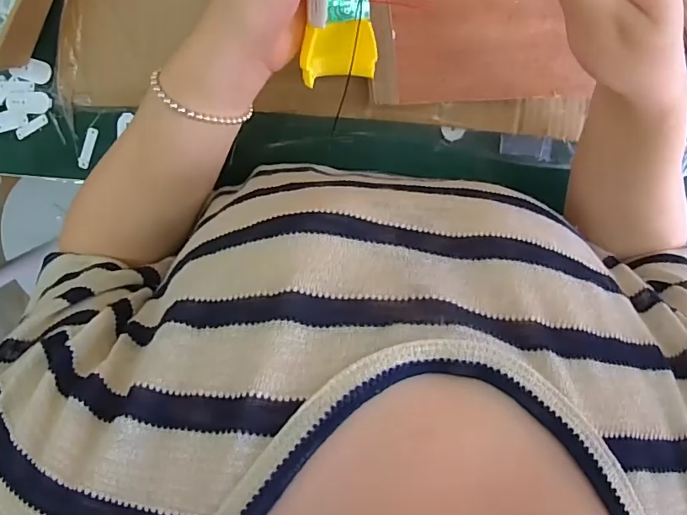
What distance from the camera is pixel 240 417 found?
0.622 feet

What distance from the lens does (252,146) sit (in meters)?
0.414

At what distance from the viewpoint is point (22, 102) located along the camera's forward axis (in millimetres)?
386

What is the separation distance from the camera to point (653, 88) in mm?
195

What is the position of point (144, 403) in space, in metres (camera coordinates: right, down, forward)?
(-0.079, 0.061, 0.193)

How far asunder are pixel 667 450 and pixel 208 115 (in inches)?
11.45

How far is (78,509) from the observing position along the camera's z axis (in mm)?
160

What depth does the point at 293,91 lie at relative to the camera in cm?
39.8

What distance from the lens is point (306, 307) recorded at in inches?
8.77

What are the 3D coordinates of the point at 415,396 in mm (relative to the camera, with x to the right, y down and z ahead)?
(29, 55, 197)

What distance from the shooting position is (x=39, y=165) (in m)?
0.411

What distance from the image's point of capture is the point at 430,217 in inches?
10.54

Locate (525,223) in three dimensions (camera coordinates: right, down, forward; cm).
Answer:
(9.9, -1.6, 26.7)
